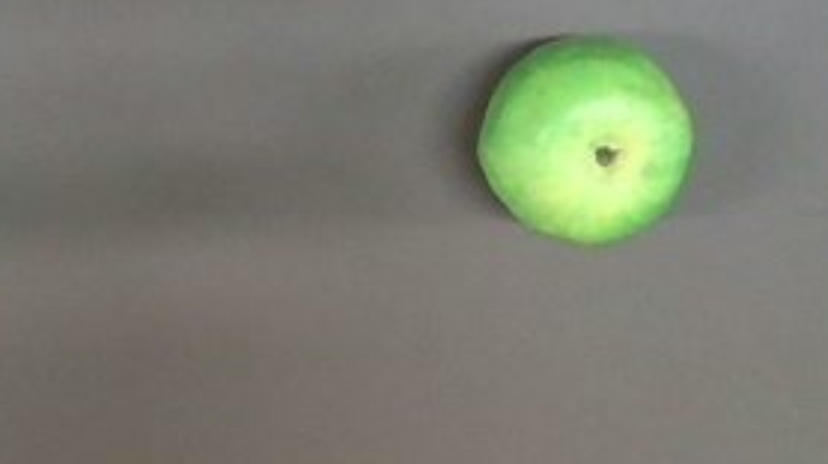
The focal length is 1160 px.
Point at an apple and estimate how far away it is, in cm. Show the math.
Location: (585, 147)
Endpoints: (494, 93), (680, 186)
Size in the image = sqrt((680 - 494)^2 + (186 - 93)^2) = 208 px
True size ≈ 7.5 cm
Depth = focal length * true size / size in the image = 1160 * 7.5 / 208 = 41.8 cm
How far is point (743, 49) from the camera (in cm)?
45.9
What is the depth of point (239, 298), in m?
0.52
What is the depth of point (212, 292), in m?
0.52
